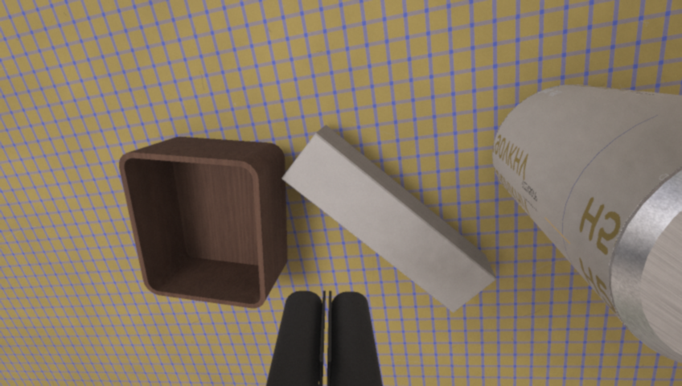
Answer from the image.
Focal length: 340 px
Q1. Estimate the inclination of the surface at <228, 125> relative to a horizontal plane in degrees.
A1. approx. 0 deg

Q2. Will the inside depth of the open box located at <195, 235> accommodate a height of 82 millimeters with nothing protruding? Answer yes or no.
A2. no

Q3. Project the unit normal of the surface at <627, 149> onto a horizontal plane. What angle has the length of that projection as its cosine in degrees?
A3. approx. 0 deg

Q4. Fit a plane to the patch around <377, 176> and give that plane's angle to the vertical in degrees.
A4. approx. 0 deg

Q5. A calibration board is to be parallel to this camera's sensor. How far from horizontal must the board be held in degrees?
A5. approx. 23 deg

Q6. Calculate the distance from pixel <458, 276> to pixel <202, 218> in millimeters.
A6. approx. 172 millimeters

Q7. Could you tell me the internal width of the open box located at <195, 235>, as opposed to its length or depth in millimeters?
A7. approx. 74 millimeters

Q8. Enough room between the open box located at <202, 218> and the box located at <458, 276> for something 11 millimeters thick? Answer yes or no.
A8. no

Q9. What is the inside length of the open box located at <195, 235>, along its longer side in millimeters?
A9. approx. 86 millimeters

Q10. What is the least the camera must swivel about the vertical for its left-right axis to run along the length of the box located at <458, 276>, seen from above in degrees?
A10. approx. 38 deg

